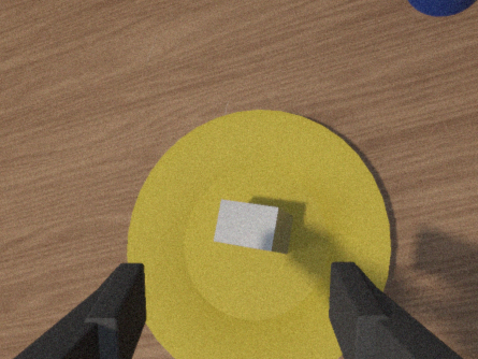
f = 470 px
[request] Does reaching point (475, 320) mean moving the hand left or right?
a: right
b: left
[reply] a: right
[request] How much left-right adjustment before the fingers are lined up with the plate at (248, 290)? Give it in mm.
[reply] 6 mm right
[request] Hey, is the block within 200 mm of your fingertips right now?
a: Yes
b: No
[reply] a: Yes
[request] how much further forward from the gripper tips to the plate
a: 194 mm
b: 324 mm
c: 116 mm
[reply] c: 116 mm
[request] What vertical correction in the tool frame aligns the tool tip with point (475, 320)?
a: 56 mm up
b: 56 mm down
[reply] b: 56 mm down
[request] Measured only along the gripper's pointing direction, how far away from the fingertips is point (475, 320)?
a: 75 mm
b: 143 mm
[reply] a: 75 mm
